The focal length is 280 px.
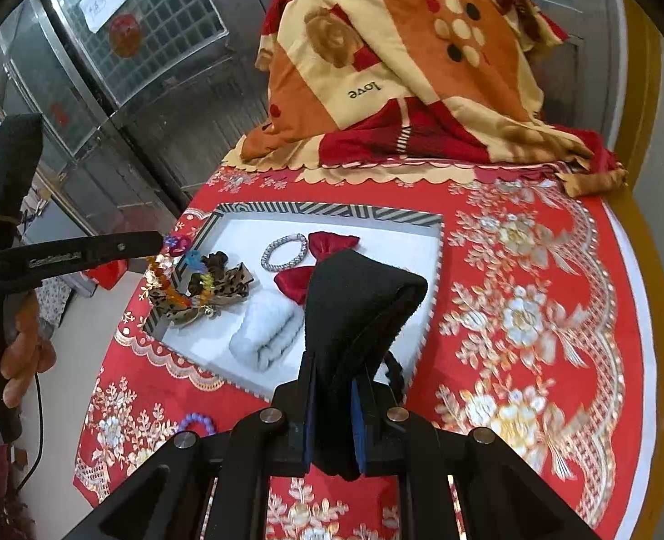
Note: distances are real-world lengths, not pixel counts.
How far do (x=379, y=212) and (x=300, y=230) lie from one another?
0.373 ft

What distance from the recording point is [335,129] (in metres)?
0.464

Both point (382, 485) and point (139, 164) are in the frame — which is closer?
point (382, 485)

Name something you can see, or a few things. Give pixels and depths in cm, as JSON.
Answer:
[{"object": "folded black cloth", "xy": [360, 303], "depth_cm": 10.7}]

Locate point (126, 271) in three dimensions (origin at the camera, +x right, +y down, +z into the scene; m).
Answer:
(-1.813, -0.019, 2.000)

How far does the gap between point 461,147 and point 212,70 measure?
0.708m

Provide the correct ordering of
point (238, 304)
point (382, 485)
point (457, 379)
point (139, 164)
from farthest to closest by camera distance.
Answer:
1. point (139, 164)
2. point (238, 304)
3. point (457, 379)
4. point (382, 485)

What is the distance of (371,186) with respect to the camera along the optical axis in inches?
15.45

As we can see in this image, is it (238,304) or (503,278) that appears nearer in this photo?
(503,278)

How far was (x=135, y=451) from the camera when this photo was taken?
0.241 metres

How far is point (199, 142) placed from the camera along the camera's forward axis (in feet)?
2.853

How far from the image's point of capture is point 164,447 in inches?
2.23

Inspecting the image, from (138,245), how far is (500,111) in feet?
1.709

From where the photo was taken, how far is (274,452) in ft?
0.210

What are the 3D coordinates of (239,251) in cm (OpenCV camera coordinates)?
(-13.1, -2.7, 38.2)

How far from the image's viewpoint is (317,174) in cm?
44.0

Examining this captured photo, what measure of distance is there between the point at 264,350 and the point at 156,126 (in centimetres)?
105.1

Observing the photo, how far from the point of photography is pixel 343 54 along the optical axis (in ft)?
1.303
